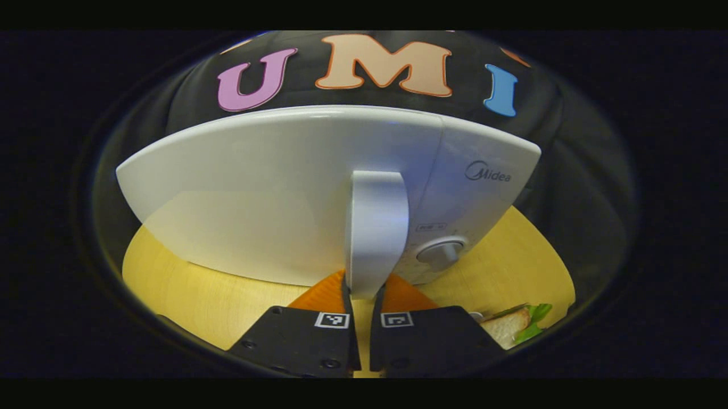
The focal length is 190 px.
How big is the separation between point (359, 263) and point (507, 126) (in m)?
0.65

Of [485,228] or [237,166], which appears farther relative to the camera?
[485,228]

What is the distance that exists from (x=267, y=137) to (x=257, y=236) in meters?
0.09

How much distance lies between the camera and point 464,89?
36.6 cm

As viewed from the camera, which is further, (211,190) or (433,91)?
(433,91)

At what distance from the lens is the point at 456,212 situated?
10.6 centimetres

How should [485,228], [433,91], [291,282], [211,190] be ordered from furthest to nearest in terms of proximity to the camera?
1. [433,91]
2. [291,282]
3. [485,228]
4. [211,190]

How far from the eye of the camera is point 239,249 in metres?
0.13

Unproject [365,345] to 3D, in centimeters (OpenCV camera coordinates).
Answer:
(0.1, 16.9, 14.3)

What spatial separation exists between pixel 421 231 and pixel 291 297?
0.576 feet

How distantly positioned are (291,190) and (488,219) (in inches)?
5.39

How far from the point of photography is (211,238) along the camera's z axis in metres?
0.12

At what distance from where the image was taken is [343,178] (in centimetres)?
8.4

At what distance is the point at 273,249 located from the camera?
129 mm

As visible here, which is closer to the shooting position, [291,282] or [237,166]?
[237,166]

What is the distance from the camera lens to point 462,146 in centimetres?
7.3

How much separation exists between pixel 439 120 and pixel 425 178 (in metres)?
0.03

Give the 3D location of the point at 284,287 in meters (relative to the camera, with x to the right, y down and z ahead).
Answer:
(-0.100, 0.113, 0.190)

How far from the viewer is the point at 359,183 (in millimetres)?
78

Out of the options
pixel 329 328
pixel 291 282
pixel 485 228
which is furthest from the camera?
pixel 291 282

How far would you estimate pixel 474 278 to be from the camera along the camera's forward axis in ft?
0.75

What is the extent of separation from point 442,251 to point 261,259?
0.512ft

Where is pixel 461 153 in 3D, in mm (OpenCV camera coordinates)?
(47, -30, 75)
